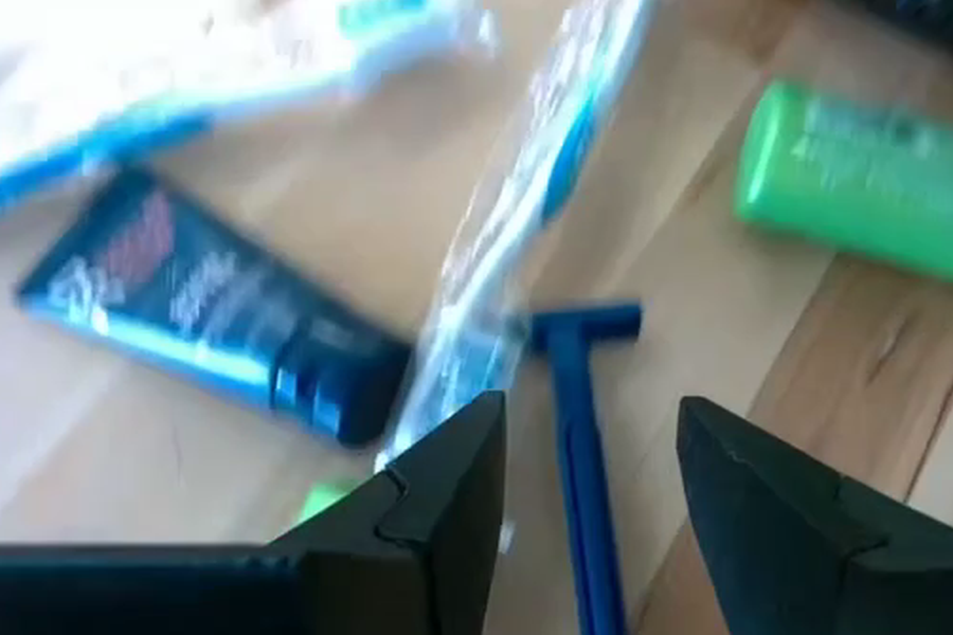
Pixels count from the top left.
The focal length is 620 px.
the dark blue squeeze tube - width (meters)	0.03
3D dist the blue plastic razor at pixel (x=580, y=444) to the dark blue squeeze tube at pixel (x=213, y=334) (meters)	0.09
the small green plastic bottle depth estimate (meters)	0.15
